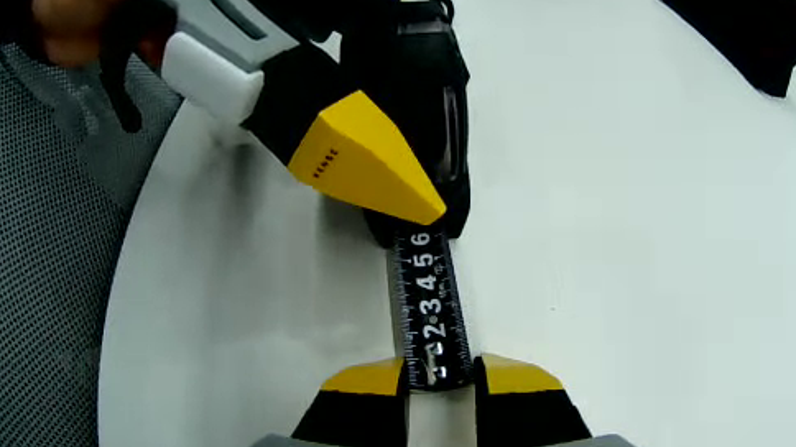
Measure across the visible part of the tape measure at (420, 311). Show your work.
Physical size ≈ 2.4 cm
Opposite edges: (393, 317), (460, 304)
Size in pixels = √((460 − 393)² + (317 − 304)²) = 68 px
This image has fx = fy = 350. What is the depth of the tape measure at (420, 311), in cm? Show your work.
Distance from the camera = focal length × physical size / size in pixels = 350 × 2.4 / 68 = 12.4 cm
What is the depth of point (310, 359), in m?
0.12
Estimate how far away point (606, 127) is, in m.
0.20
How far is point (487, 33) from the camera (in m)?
0.27
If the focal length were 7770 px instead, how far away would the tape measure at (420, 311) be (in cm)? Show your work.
Distance from the camera = focal length × physical size / size in pixels = 7770 × 2.4 / 68 = 274.2 cm
